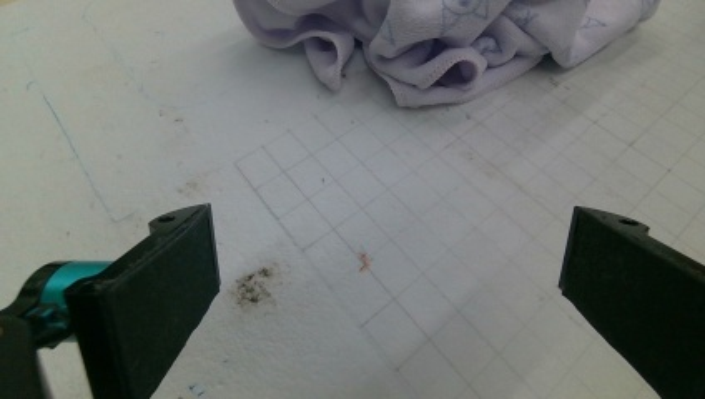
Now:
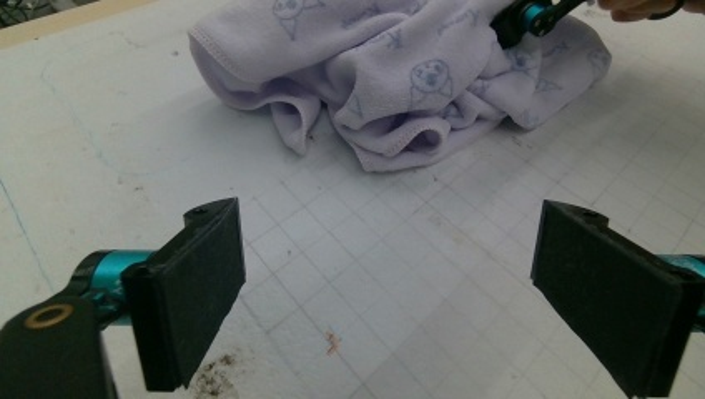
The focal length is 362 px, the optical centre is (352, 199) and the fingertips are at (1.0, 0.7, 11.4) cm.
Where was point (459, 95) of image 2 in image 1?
[497, 21]
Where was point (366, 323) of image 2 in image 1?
[397, 245]
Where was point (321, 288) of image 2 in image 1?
[354, 213]
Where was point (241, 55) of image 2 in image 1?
out of view
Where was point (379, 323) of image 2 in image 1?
[410, 246]
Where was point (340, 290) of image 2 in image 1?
[372, 215]
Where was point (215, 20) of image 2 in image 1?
out of view
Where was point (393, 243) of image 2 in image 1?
[424, 174]
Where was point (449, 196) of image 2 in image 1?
[481, 133]
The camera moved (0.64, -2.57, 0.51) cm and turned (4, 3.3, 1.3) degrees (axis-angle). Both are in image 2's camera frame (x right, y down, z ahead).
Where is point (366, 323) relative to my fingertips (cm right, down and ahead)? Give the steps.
In image 1: (397, 245)
Lens distortion: small
With the camera's turn undone = (397, 245) rotated by (-4, -3.3, -1.3) degrees = (378, 270)
Shift in y = 270 - 323 = -53 px
Pixels from centre = 270 - 199 = 71 px
Depth = (focal length · move down - pixels from centre · move ahead) / shift = (362 · (-2.57) - 71 · 0.51) / (-53) = (-930.34 - 36.21) / (-53) = -966.55 / (-53) = 18.2 cm
Right of the camera = (x - centre x) · depth / focal length = (366 - 352) · 18.2 / 362 = 0.7 cm
Down from the camera = (y - centre y) · depth / focal length = (323 - 199) · 18.2 / 362 = 6.2 cm
From the fingertips = (right, down, depth) - fingertips = (0.7, 6.2, 18.2) - (1.0, 0.7, 11.4) = (-0.3, 5.5, 6.8) cm
Between the fingers? no
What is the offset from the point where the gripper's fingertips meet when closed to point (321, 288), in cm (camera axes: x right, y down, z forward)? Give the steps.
In image 1: (354, 213)
Lens distortion: small
With the camera's turn undone = (354, 213) rotated by (-4, -3.3, -1.3) degrees = (334, 239)
Shift in y = 239 - 288 = -49 px
Pixels from centre = 239 - 199 = 40 px
Depth = (focal length · move down - pixels from centre · move ahead) / shift = (362 · (-2.57) - 40 · 0.51) / (-49) = (-930.34 - 20.4) / (-49) = -950.74 / (-49) = 19.4 cm
Right of the camera = (x - centre x) · depth / focal length = (321 - 352) · 19.4 / 362 = -1.7 cm
Down from the camera = (y - centre y) · depth / focal length = (288 - 199) · 19.4 / 362 = 4.8 cm
From the fingertips = (right, down, depth) - fingertips = (-1.7, 4.8, 19.4) - (1.0, 0.7, 11.4) = (-2.7, 4.1, 8.0) cm
Between the fingers? no
